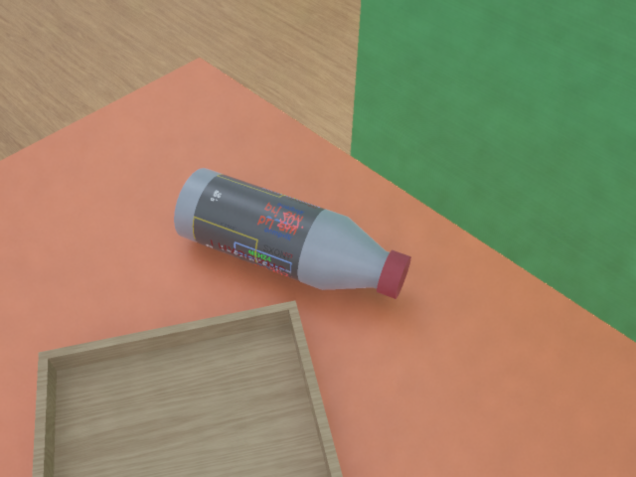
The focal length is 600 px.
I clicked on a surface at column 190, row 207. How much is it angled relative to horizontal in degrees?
roughly 44°
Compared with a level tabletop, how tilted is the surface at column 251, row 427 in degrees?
roughly 0°
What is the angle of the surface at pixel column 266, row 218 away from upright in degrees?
roughly 68°
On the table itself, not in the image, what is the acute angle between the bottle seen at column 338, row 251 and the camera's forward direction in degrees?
roughly 66°
